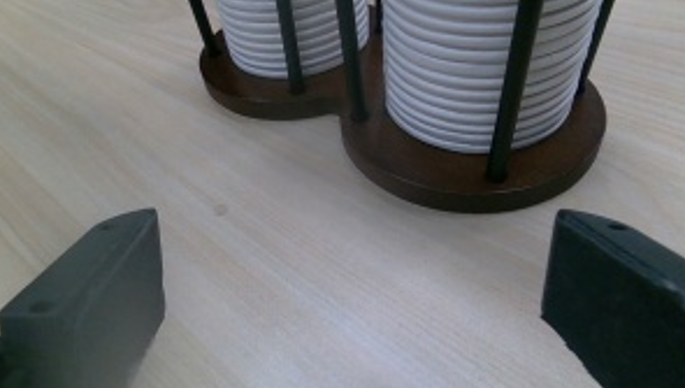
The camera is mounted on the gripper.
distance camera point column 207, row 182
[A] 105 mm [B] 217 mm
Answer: [B]
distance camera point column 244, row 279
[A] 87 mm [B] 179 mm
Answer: [B]
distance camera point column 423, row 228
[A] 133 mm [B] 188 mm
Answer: [B]
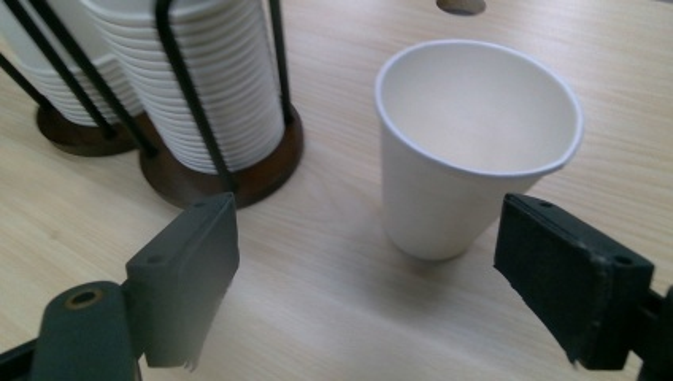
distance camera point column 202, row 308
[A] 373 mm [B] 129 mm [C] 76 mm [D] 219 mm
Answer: [C]
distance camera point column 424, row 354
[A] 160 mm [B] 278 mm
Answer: [A]
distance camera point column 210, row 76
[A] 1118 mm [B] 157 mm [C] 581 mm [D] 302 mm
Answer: [B]
